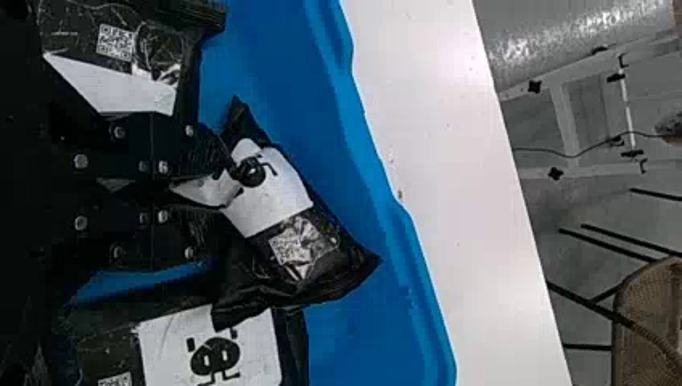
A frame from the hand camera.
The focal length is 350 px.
So how far away from us is the black packet at x=301, y=240 in this picture?
=> Roughly 173 mm
What is the distance between the camera and the spot at x=640, y=142?
=> Roughly 1914 mm
Compute the depth of the spot at x=472, y=131 in camera coordinates.
=> Roughly 312 mm
